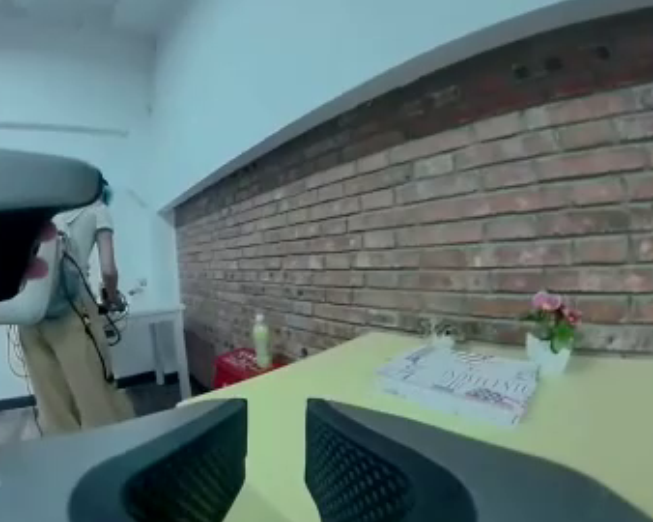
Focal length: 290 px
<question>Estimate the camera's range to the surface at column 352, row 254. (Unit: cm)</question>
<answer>93.8</answer>
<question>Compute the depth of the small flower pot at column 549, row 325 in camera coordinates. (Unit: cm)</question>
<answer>45.3</answer>
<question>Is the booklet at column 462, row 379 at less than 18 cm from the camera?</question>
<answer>no</answer>
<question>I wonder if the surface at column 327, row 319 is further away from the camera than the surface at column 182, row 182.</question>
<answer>no</answer>
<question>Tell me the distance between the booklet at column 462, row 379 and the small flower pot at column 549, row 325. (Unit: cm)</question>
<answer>19.1</answer>
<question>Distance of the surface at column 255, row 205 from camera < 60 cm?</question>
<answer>no</answer>
